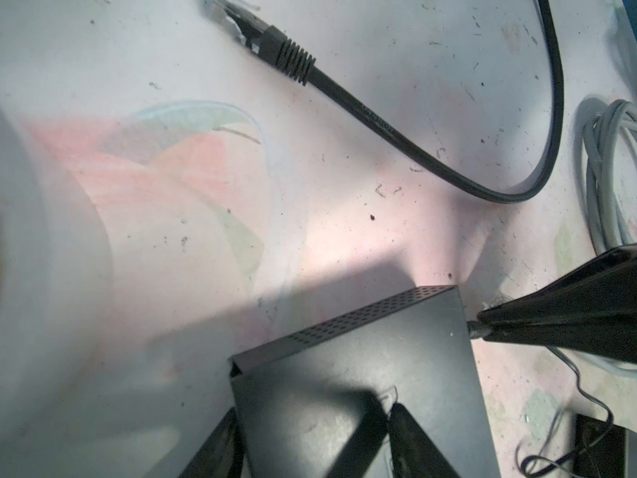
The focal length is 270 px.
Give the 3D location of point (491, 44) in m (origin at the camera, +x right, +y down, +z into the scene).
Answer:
(0.127, -0.133, 0.211)

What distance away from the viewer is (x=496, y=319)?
131mm

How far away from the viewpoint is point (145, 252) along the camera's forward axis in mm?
91

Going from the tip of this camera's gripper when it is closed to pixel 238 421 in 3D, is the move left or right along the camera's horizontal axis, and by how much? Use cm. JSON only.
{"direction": "left", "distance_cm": 2.1}

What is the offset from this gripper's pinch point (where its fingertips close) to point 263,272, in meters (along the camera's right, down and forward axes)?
(-0.021, -0.045, 0.018)

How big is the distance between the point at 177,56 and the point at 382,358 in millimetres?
131

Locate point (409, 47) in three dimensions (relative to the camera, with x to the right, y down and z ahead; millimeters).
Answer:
(54, -105, 169)

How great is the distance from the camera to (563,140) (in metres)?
0.243

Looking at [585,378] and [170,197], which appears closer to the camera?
[170,197]

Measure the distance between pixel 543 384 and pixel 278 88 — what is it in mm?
240

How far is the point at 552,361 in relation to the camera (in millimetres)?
189

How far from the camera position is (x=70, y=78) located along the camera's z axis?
91 mm

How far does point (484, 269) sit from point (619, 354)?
0.076 m

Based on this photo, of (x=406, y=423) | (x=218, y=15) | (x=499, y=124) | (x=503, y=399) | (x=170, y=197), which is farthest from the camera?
(x=499, y=124)

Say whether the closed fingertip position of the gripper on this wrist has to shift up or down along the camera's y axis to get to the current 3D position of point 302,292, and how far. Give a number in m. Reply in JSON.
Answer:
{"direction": "up", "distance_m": 0.036}

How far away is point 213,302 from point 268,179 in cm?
5.2

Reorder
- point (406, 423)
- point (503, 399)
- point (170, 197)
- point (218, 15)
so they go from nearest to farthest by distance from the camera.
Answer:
point (406, 423) < point (170, 197) < point (218, 15) < point (503, 399)

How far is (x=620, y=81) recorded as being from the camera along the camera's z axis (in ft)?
1.052

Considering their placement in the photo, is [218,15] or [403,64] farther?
[403,64]

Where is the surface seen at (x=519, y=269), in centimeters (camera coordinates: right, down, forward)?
(14.0, 2.0, 18.7)

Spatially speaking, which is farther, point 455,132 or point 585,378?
point 585,378

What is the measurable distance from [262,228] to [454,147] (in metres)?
0.136

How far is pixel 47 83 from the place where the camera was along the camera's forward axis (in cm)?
8.9

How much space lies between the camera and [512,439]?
0.159 meters

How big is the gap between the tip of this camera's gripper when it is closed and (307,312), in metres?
0.037

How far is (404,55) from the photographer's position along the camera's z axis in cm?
16.7

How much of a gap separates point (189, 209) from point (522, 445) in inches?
9.06
